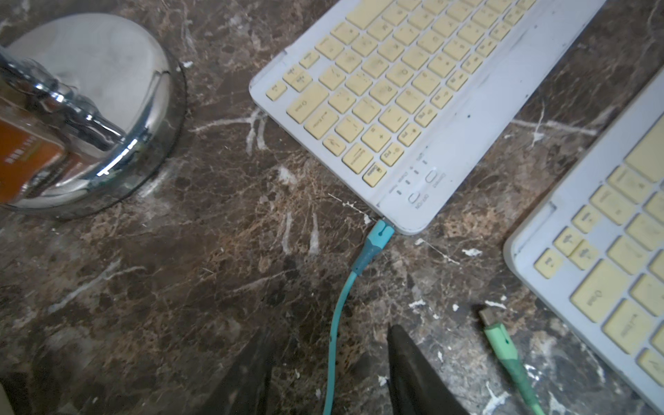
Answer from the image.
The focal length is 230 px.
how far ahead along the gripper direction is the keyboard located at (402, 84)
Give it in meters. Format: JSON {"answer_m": 0.112}
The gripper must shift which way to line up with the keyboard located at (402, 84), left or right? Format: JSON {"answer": "right"}
